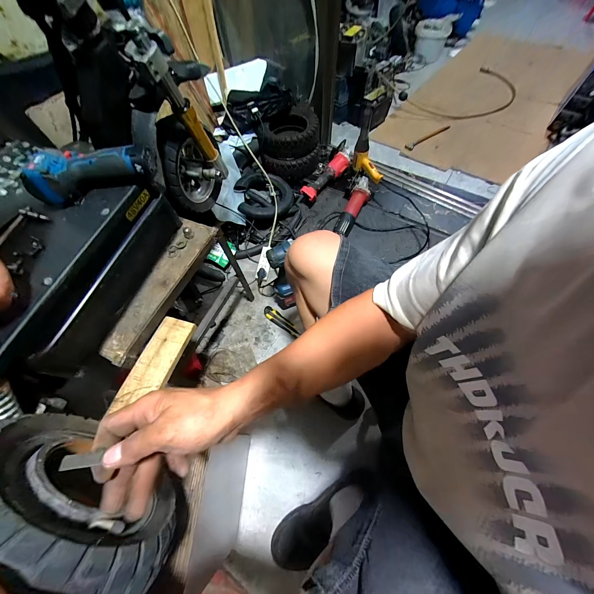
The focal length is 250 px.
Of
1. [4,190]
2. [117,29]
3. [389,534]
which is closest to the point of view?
[389,534]

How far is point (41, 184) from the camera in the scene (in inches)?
15.33

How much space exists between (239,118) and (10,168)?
74.4 centimetres

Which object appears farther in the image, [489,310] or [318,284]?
[318,284]

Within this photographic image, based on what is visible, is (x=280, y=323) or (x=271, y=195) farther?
(x=271, y=195)

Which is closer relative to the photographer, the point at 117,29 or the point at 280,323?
the point at 117,29

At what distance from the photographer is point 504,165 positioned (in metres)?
1.374

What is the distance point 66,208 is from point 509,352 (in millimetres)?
645

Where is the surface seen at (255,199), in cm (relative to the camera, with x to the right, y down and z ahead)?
(-17.3, -41.0, 106.6)

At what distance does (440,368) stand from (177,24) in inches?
56.62

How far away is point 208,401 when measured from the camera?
0.849 ft

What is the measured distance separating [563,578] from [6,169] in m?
1.083

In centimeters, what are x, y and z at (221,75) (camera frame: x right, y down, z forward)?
(-31.4, -92.3, 105.6)

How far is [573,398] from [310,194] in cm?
97.0

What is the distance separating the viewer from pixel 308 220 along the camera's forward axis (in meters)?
1.060

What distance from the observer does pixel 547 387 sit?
19.6 cm

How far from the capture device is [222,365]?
78.9 cm

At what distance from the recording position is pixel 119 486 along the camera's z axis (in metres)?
0.253

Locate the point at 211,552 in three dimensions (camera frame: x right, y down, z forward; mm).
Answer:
(-197, 590, 586)

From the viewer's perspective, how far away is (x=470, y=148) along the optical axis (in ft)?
4.312

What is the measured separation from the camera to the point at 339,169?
1.081m

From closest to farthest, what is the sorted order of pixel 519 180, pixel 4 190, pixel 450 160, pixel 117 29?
pixel 519 180 < pixel 117 29 < pixel 4 190 < pixel 450 160

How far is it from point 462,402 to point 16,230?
0.686 metres
